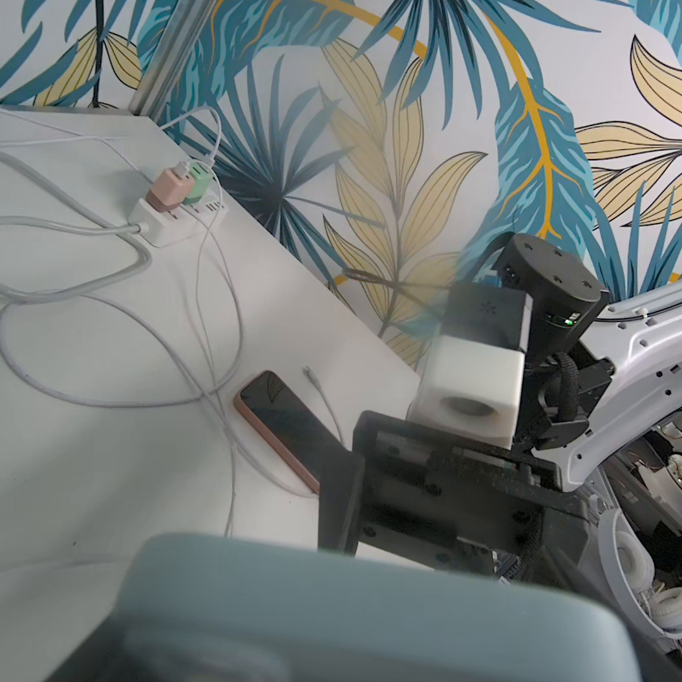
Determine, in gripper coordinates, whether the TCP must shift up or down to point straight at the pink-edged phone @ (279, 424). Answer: It's down.
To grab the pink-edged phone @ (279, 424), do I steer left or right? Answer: Looks like left.
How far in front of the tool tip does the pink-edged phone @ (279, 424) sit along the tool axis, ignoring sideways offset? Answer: Around 30.8 cm forward.
